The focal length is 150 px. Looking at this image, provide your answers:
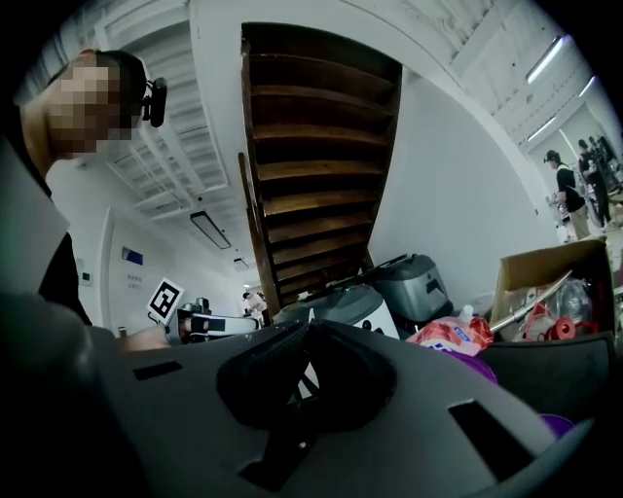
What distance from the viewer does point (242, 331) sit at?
0.662 feet

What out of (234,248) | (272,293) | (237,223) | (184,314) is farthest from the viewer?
(234,248)

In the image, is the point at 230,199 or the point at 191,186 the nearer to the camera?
the point at 191,186

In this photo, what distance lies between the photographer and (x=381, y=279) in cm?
98.5

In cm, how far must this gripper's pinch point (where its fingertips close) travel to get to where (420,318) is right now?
107.2

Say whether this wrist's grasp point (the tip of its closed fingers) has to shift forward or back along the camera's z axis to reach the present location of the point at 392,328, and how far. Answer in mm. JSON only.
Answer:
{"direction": "forward", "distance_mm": 525}

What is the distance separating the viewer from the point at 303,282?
1.902m

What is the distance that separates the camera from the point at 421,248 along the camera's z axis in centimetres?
115.9

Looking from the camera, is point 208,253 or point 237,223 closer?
point 237,223

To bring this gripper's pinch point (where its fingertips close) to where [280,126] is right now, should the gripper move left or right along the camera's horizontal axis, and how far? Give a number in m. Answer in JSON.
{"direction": "left", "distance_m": 0.193}

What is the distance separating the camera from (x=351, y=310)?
0.569 meters

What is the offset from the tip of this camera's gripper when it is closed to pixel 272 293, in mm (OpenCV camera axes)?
(-426, 465, 1511)

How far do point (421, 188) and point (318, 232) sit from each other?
101.7 cm

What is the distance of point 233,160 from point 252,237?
36.14 inches

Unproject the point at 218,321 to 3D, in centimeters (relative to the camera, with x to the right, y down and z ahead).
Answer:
(-14.2, 11.4, 19.3)

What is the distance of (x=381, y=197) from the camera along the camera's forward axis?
1431mm

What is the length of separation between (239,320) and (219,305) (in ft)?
11.124

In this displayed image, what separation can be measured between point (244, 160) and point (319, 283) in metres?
1.666

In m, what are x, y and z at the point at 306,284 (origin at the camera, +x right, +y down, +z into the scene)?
(-0.049, 0.481, 1.906)

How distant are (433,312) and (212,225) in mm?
2497

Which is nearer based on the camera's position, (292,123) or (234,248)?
(292,123)

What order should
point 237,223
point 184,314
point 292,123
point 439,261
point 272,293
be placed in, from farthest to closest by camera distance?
point 237,223, point 272,293, point 439,261, point 292,123, point 184,314

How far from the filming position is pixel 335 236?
1712mm

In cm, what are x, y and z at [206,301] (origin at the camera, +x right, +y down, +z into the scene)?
(-20.9, 10.7, 25.3)

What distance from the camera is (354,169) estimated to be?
1174mm

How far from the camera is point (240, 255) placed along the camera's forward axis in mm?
3988

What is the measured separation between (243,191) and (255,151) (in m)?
0.781
